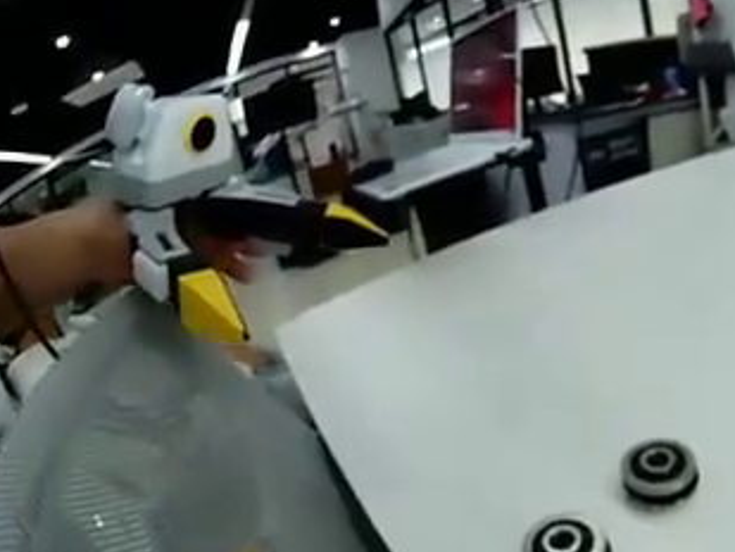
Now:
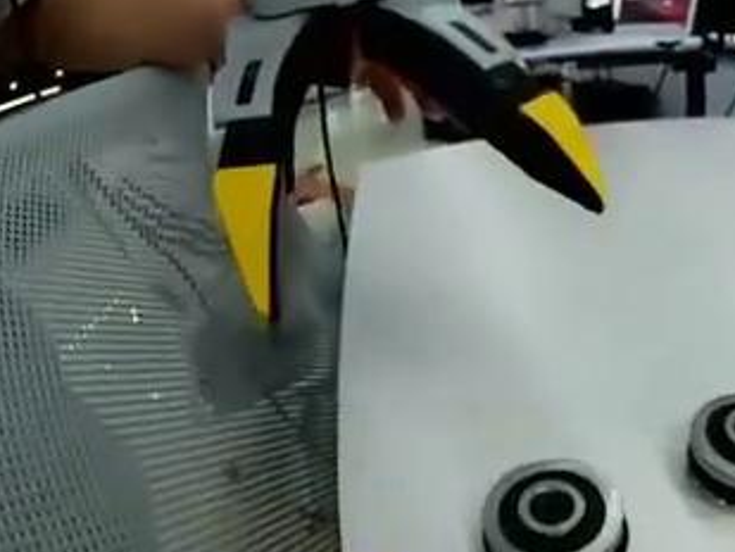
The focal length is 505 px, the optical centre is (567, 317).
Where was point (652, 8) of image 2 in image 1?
[483, 115]
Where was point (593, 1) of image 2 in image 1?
[408, 91]
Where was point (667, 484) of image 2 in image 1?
[618, 507]
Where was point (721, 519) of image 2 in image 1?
[659, 517]
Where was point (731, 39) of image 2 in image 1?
[547, 100]
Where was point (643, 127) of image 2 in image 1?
[496, 235]
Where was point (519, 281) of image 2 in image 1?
[463, 406]
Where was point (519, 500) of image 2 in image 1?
[542, 542]
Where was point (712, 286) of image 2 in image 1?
[600, 369]
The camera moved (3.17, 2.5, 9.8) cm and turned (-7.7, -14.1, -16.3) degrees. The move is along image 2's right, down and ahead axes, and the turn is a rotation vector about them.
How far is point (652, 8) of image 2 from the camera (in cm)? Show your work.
In image 1: (483, 115)
Lens distortion: too large to triangulate
Depth ~ 70.1 cm
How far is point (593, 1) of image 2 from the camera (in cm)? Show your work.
In image 1: (408, 91)
Lens distortion: too large to triangulate
Depth ~ 414.7 cm
